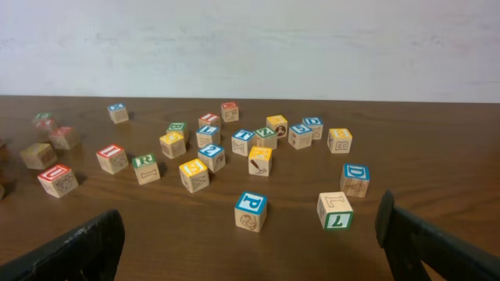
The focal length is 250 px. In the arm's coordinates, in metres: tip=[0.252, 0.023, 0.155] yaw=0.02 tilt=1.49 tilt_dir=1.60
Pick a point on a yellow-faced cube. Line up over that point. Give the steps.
Yellow-faced cube: at (193, 170)
Where the gripper would land: below the image
Error right in the image ≈ -0.081 m
Error up in the image ≈ 0.212 m
Image right, in the arm's axes = (cos(yaw), sin(yaw)) = (cos(0.02), sin(0.02)) = (1.000, 0.020)
Image up, in the arm's axes = (-sin(yaw), cos(yaw)) = (-0.020, 1.000)
Move = error right × image right + error up × image up = -0.081 × (1.000, 0.020) + 0.212 × (-0.020, 1.000) = (-0.085, 0.210) m
Goal = tip + move = (0.252, 0.023) + (-0.085, 0.210) = (0.167, 0.233) m
Length of the move = √((-0.085)² + 0.210²) = 0.227 m
Lined up before the move (within 0.02 m)? 0.227 ≥ 0.02, so no
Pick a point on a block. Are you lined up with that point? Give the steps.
Block: at (251, 209)
Where the gripper would land: below the image
Error right in the image ≈ -0.003 m
Error up in the image ≈ 0.142 m
Image right, in the arm's axes = (cos(yaw), sin(yaw)) = (cos(0.02), sin(0.02)) = (1.000, 0.020)
Image up, in the arm's axes = (-sin(yaw), cos(yaw)) = (-0.020, 1.000)
Move = error right × image right + error up × image up = -0.003 × (1.000, 0.020) + 0.142 × (-0.020, 1.000) = (-0.006, 0.142) m
Goal = tip + move = (0.252, 0.023) + (-0.006, 0.142) = (0.246, 0.165) m
Length of the move = √((-0.006)² + 0.142²) = 0.142 m
Lined up (within 0.02 m)? 0.142 ≥ 0.02, so no
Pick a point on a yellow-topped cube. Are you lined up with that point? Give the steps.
Yellow-topped cube: at (261, 153)
Where the gripper would land: below the image
Error right in the image ≈ 0.012 m
Error up in the image ≈ 0.248 m
Image right, in the arm's axes = (cos(yaw), sin(yaw)) = (cos(0.02), sin(0.02)) = (1.000, 0.020)
Image up, in the arm's axes = (-sin(yaw), cos(yaw)) = (-0.020, 1.000)
Move = error right × image right + error up × image up = 0.012 × (1.000, 0.020) + 0.248 × (-0.020, 1.000) = (0.007, 0.248) m
Goal = tip + move = (0.252, 0.023) + (0.007, 0.248) = (0.259, 0.271) m
Length of the move = √(0.007² + 0.248²) = 0.248 m
Lined up (within 0.02 m)? 0.248 ≥ 0.02, so no
